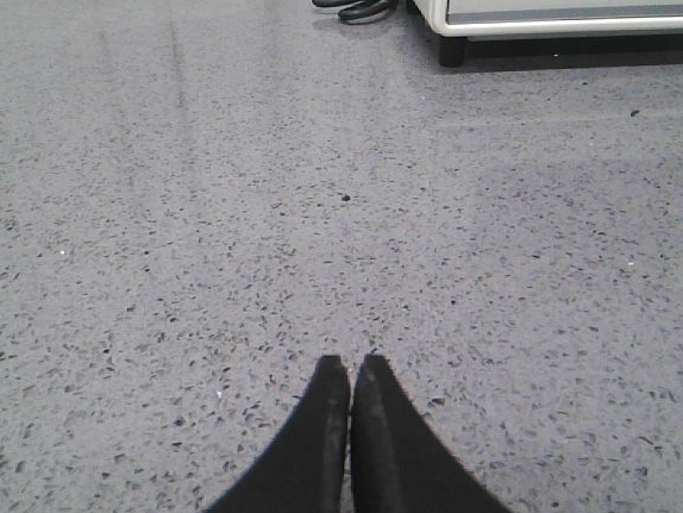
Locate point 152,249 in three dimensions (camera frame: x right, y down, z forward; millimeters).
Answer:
(-74, -3, 232)

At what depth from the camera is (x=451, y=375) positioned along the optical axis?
17.7 centimetres

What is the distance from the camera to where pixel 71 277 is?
0.717ft

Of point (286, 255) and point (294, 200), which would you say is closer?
point (286, 255)

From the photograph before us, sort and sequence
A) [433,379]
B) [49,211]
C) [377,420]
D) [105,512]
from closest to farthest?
1. [377,420]
2. [105,512]
3. [433,379]
4. [49,211]

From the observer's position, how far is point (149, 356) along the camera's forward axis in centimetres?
18.6

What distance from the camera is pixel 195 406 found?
17.0cm

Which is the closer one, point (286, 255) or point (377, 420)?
point (377, 420)

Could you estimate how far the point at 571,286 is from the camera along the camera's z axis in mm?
207

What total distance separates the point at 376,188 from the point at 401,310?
81 millimetres

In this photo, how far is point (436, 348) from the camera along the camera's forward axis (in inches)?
7.31

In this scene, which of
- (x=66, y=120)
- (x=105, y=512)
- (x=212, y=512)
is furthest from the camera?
(x=66, y=120)

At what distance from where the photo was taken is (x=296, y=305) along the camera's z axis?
0.666ft

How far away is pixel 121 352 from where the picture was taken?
0.188 metres

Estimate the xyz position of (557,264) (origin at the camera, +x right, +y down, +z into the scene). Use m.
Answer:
(0.080, 0.003, 0.217)

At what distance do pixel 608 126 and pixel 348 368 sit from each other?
26.3 cm

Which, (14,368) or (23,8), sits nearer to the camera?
(14,368)

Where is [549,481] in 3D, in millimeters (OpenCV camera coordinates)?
(52, 56, 149)

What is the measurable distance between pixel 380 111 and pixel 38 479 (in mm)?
250

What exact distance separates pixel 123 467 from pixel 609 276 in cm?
16.8

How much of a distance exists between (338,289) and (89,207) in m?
0.123

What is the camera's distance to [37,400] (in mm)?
174

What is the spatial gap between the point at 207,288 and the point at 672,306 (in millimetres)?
160
